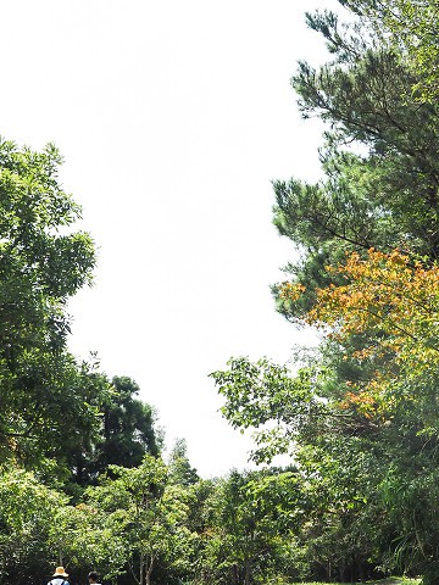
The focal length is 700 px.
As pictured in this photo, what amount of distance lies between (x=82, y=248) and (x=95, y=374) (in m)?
1.32

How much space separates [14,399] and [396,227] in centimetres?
1023

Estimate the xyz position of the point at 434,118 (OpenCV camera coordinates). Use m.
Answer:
(4.34, -3.49, 14.09)

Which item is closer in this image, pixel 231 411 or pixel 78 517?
pixel 231 411

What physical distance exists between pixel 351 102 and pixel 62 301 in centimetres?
983

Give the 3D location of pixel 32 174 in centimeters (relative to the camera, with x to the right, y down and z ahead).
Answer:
(-193, -121, 747)

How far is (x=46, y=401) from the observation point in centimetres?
687

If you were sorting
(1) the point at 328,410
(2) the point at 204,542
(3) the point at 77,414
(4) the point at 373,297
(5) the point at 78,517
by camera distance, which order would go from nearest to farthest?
(3) the point at 77,414
(4) the point at 373,297
(1) the point at 328,410
(5) the point at 78,517
(2) the point at 204,542

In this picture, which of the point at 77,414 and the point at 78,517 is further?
the point at 78,517

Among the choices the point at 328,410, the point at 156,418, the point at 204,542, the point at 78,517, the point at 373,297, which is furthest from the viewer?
the point at 156,418

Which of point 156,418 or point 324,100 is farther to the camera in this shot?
point 156,418

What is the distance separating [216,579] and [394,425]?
24.5 m

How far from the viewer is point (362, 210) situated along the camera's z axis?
15725 millimetres

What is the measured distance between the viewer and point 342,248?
50.6 ft

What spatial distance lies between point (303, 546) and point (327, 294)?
26.1 metres

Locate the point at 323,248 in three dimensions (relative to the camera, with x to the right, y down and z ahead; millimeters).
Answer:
(2376, -1008, 15933)

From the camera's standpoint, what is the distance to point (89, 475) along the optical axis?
34530 millimetres

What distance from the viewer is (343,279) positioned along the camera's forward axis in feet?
48.0

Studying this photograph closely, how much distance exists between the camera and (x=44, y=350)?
22.6 ft

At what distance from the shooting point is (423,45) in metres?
11.4

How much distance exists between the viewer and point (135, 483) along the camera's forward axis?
23367mm

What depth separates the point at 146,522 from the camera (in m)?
23.3

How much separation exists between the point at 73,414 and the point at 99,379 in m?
0.48
